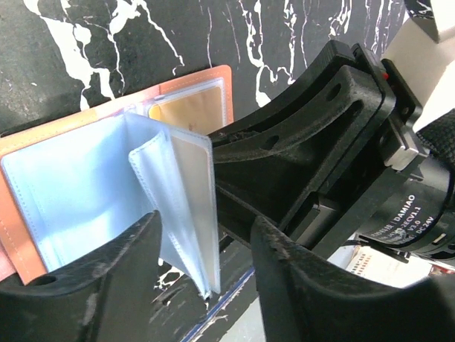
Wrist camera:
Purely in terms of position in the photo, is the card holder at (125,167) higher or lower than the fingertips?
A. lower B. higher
B.
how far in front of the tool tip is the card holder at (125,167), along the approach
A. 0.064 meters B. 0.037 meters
B.
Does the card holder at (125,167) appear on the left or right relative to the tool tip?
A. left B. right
A.
